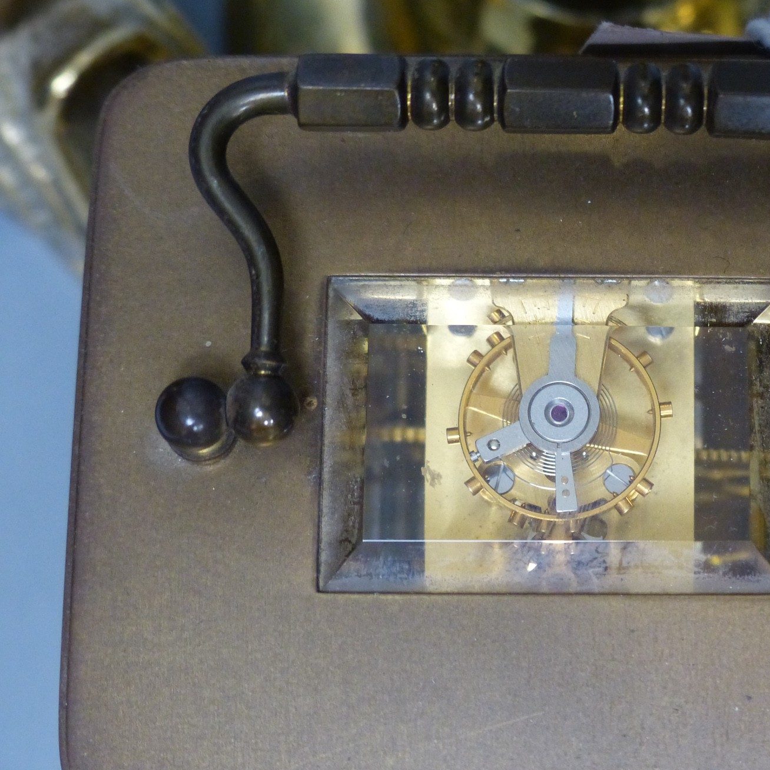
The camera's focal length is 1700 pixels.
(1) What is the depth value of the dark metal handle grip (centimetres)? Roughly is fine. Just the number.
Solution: 15
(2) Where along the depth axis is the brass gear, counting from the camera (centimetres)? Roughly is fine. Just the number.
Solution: 17
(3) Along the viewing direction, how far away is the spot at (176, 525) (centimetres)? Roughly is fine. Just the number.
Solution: 16
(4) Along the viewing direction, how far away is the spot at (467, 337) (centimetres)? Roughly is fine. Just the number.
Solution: 17
